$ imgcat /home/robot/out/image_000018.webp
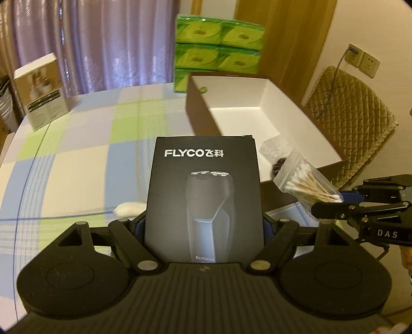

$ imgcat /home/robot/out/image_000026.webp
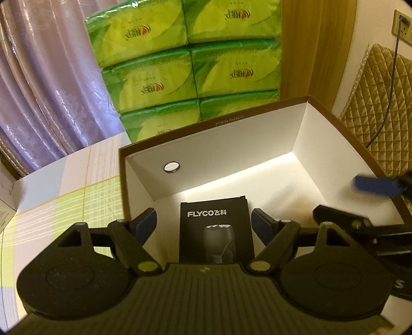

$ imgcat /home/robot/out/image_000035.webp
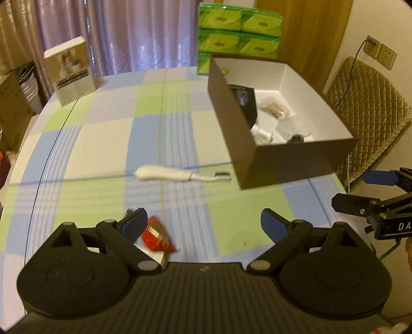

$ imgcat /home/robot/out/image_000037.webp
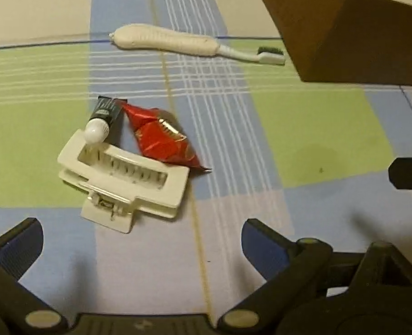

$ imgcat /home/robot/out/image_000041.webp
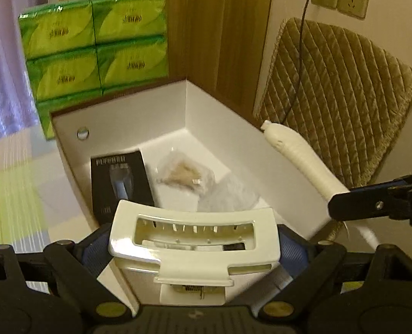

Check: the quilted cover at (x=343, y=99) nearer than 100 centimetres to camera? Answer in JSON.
{"estimate": true}
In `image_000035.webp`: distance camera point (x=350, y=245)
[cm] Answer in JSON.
{"estimate_cm": 6.6}
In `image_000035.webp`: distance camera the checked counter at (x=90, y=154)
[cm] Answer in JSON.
{"estimate_cm": 37.2}
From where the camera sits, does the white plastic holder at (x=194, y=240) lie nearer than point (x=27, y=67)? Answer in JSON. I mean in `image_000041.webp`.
{"estimate": true}
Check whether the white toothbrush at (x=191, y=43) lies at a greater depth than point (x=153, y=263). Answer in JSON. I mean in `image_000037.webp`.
{"estimate": true}
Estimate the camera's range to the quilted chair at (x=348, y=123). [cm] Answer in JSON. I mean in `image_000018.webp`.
{"estimate_cm": 63.0}
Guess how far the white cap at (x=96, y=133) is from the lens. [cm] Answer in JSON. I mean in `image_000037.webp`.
{"estimate_cm": 20.8}
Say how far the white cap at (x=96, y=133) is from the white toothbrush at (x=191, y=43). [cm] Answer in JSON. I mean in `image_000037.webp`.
{"estimate_cm": 15.5}
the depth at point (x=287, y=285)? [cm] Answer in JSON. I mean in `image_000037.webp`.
{"estimate_cm": 8.0}
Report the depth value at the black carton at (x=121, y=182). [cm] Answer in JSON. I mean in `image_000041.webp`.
{"estimate_cm": 37.7}
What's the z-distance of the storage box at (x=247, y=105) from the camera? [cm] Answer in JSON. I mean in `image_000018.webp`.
{"estimate_cm": 57.6}
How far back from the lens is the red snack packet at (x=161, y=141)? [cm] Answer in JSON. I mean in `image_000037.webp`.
{"estimate_cm": 23.2}
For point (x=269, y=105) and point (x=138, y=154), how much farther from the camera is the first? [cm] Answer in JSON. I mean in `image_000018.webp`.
{"estimate_cm": 13.8}
